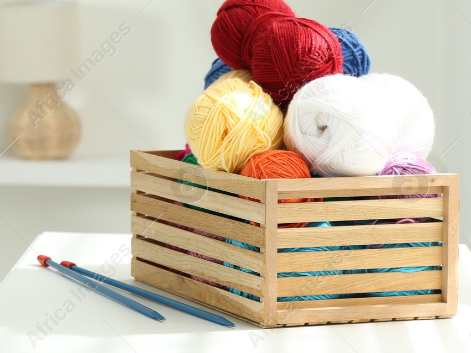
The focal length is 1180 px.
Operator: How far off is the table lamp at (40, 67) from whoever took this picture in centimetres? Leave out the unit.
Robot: 226
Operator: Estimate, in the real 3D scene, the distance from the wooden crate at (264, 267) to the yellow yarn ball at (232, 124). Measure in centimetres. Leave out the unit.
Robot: 15
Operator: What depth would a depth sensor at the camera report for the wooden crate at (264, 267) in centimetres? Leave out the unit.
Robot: 121
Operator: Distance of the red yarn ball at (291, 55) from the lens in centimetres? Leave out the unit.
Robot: 126
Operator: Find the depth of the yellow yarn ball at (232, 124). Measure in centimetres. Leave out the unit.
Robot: 124
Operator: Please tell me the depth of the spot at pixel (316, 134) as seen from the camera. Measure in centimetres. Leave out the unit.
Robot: 123
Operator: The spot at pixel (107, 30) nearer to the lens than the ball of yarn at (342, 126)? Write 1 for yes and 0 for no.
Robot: 0
